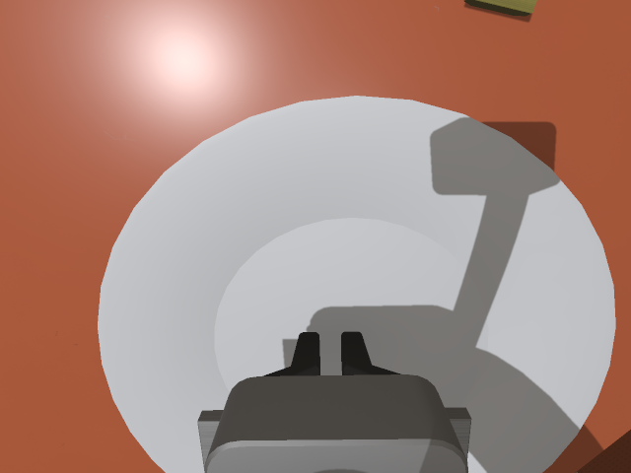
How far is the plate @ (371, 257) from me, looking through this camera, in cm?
17.1 cm

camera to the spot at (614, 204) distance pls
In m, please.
0.166 m

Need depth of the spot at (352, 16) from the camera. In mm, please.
146 mm

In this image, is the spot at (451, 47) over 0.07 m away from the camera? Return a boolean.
true

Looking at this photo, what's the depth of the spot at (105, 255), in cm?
17.8 cm

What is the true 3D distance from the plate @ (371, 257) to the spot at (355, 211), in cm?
2.3 cm

